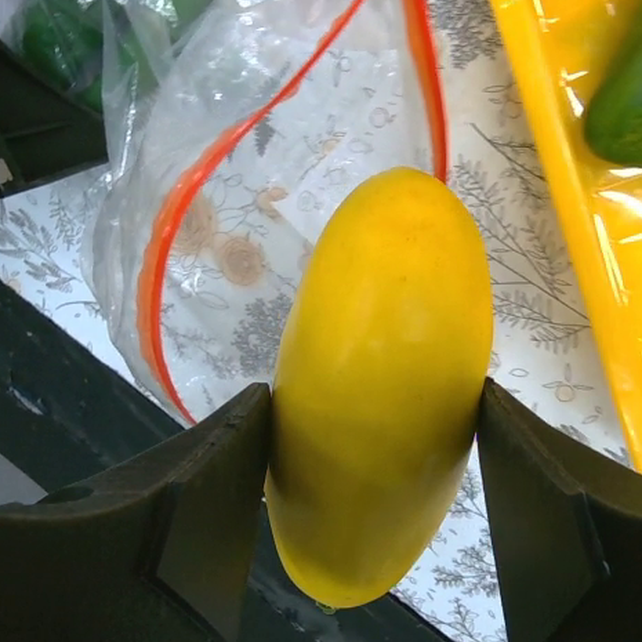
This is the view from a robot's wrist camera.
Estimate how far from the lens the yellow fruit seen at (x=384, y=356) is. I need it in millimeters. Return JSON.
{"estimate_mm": 118}

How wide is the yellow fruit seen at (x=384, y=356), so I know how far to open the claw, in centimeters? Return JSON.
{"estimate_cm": 5.1}

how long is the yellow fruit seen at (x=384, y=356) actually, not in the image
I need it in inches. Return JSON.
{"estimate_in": 4.6}

